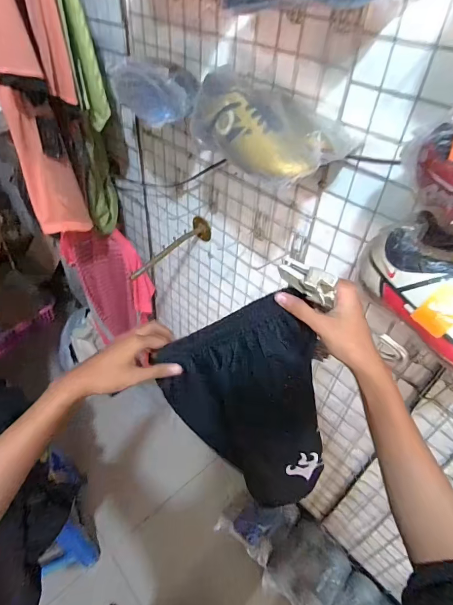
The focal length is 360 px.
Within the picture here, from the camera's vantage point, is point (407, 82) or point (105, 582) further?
point (105, 582)

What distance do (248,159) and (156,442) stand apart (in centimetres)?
126.5

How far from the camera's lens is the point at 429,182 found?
0.396 metres

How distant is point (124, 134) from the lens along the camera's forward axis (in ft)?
3.570

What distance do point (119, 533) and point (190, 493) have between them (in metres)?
0.283

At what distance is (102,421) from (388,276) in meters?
1.457

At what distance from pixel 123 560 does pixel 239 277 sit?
1.090 metres

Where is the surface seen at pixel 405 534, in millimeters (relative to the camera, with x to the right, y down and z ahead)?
(184, 239, 371)

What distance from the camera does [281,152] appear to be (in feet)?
1.693

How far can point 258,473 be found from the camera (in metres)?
0.556

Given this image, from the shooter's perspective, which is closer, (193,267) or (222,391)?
(222,391)

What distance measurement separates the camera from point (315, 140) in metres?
0.519

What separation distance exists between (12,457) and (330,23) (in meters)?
0.710

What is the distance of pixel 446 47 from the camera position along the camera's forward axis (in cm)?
45.5

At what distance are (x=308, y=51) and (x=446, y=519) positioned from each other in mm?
663

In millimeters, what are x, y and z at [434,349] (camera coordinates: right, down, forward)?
(247, 56, 427)

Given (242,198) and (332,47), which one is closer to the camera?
(332,47)

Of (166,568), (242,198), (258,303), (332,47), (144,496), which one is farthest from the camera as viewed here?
(144,496)

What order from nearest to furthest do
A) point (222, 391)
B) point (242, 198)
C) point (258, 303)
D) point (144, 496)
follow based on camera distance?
point (258, 303)
point (222, 391)
point (242, 198)
point (144, 496)

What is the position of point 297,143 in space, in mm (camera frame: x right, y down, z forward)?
(101, -226, 515)

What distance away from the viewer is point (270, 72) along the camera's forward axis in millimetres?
647

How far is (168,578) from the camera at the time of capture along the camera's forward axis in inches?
49.19

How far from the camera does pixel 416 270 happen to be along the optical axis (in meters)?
0.432
